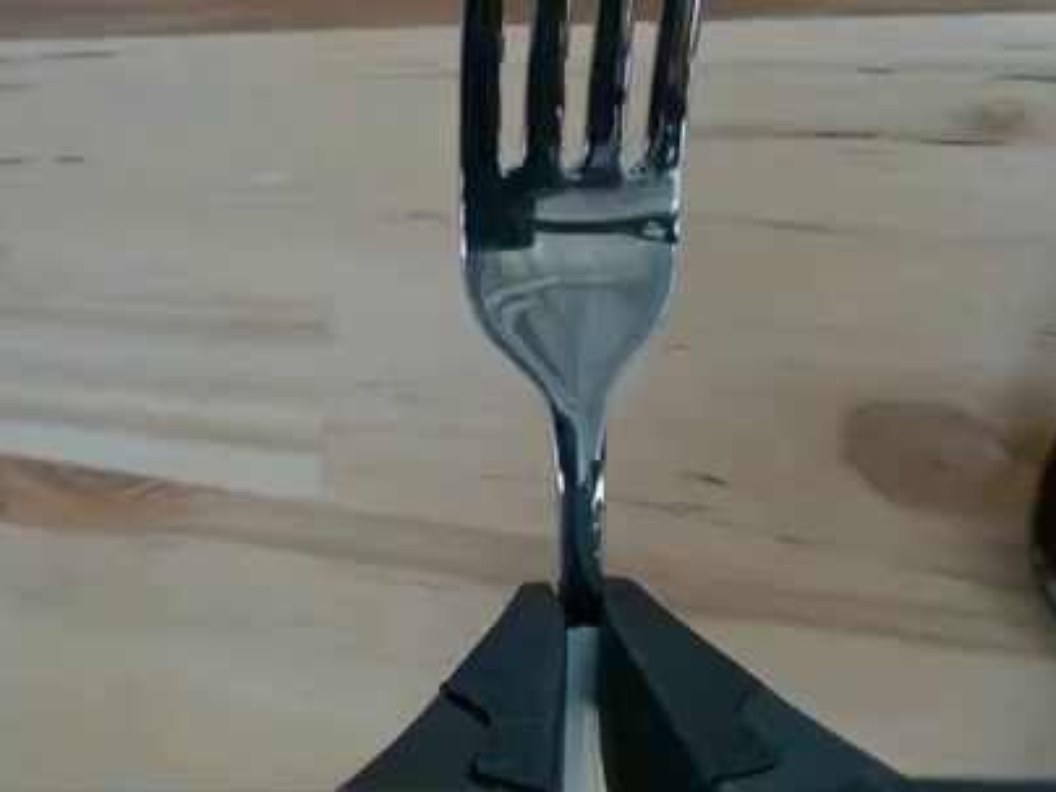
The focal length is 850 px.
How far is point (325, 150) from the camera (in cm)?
15.7
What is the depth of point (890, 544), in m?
0.136
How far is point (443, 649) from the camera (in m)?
0.164
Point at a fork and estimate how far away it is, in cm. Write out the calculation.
Pixel: (571, 223)
Opposite edges: (477, 313), (665, 313)
Size in pixels = 665 − 477 = 188 px
Real size ≈ 2.3 cm
Distance from the camera = focal length × real size / size in pixels = 850 × 2.3 / 188 = 10.4 cm
